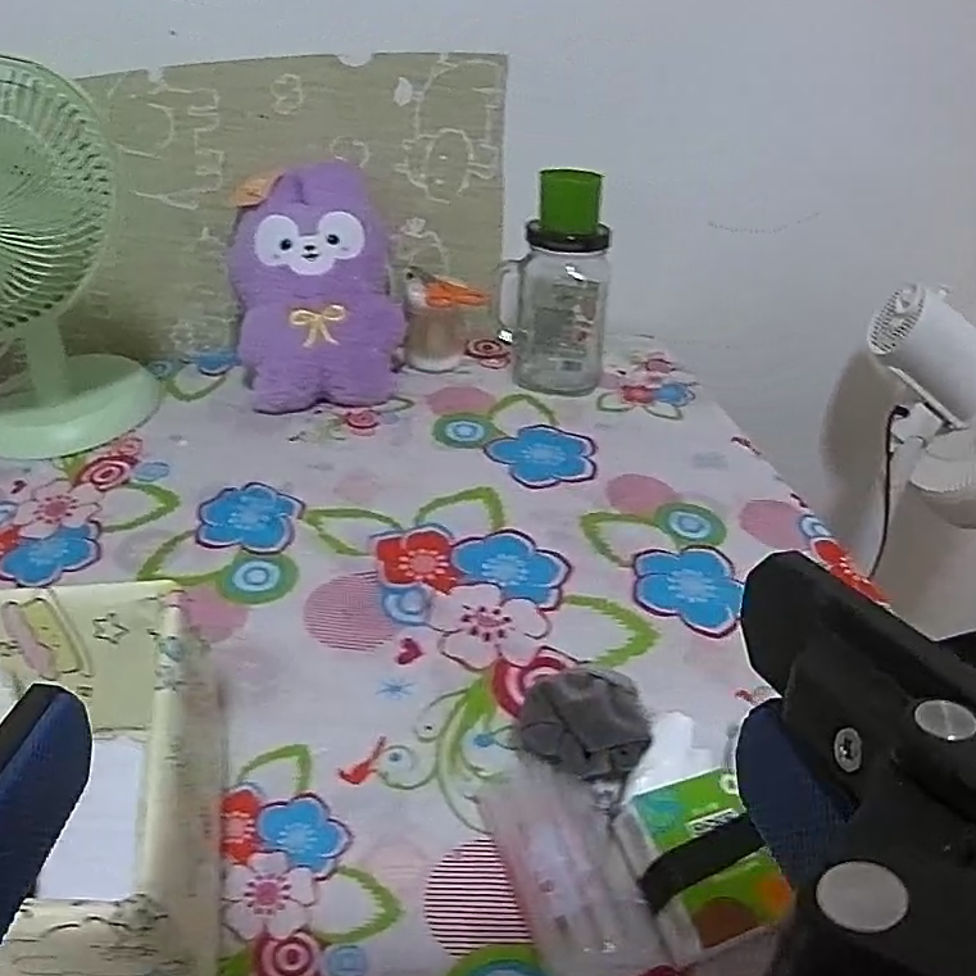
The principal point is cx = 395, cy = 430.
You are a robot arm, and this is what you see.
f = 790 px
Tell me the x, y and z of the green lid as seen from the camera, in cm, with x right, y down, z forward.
(12.7, -20.8, 59.5)
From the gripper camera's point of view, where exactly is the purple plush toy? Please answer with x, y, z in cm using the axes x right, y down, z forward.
(-6.6, -11.8, 62.4)
